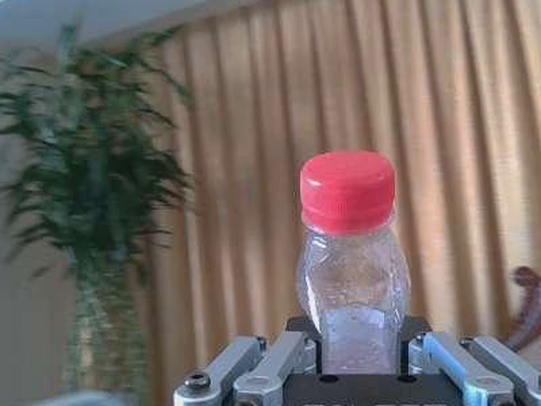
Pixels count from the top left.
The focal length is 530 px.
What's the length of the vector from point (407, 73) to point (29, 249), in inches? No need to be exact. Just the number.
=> 80
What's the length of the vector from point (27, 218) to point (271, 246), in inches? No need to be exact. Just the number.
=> 49
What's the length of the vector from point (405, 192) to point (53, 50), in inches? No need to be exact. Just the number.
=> 76
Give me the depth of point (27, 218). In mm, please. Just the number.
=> 2799
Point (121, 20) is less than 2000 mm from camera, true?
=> no
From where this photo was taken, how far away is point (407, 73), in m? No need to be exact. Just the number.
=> 2.27
